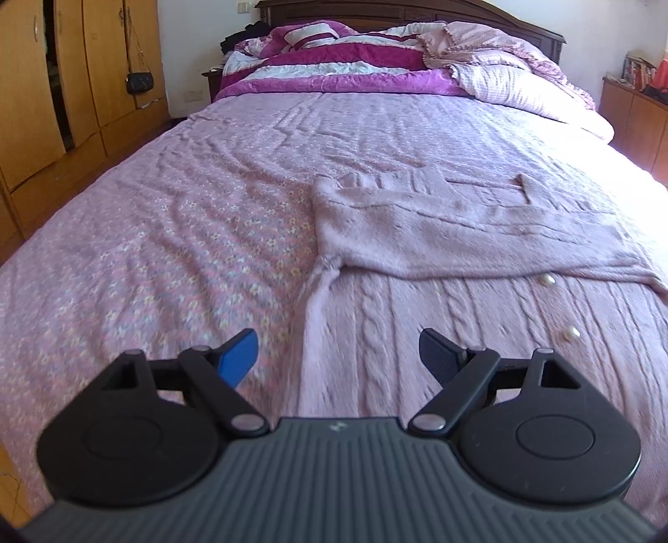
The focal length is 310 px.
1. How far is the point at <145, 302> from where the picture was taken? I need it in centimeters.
About 24 centimeters.
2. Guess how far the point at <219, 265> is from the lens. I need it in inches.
I'd estimate 11 inches.
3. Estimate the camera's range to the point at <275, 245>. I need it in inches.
The depth is 12 inches.
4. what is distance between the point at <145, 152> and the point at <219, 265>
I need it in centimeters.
Looks like 58 centimeters.
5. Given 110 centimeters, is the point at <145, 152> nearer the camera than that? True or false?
True
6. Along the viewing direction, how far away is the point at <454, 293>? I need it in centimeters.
25 centimeters from the camera.
